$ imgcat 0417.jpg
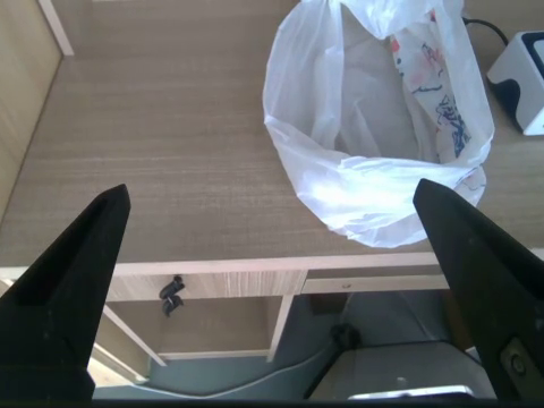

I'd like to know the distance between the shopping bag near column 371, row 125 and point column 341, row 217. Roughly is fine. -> About 6 inches.
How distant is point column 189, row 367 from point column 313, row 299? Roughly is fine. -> About 15 inches.
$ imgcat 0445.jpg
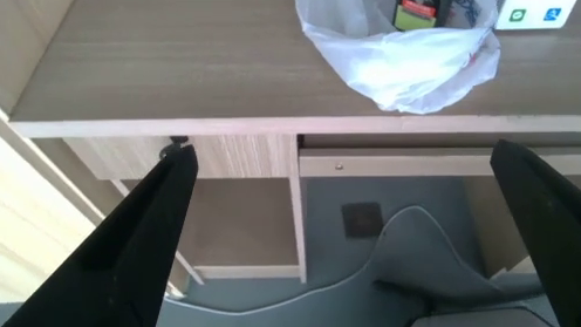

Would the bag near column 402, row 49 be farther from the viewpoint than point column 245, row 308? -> Nope.
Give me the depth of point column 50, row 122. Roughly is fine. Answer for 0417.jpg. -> About 17 inches.
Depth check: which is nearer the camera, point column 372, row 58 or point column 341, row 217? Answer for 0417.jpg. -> Point column 341, row 217.
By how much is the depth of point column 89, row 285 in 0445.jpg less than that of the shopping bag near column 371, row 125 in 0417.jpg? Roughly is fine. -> 14 inches.
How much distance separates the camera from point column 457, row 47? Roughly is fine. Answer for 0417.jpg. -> About 16 inches.
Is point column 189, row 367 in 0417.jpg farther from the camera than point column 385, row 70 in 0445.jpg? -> Yep.
